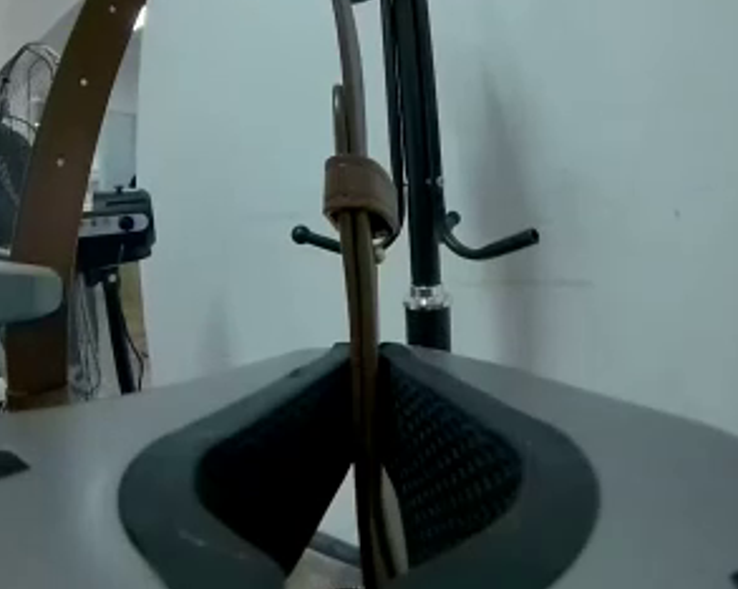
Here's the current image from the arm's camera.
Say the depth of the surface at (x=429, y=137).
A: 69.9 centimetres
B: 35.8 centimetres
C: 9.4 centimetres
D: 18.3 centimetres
B
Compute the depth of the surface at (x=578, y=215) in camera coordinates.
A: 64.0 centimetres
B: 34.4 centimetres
A
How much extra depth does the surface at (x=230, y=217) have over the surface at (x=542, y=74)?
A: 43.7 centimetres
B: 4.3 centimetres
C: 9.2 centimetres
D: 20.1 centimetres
A
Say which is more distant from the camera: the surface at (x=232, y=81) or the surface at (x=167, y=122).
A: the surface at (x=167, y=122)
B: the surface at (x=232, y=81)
A
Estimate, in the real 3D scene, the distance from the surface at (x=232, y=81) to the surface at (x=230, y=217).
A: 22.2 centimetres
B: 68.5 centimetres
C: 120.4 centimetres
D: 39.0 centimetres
D
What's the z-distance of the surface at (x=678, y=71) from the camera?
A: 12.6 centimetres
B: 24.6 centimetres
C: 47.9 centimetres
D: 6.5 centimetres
C
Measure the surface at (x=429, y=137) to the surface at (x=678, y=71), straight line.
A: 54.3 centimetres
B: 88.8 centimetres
A
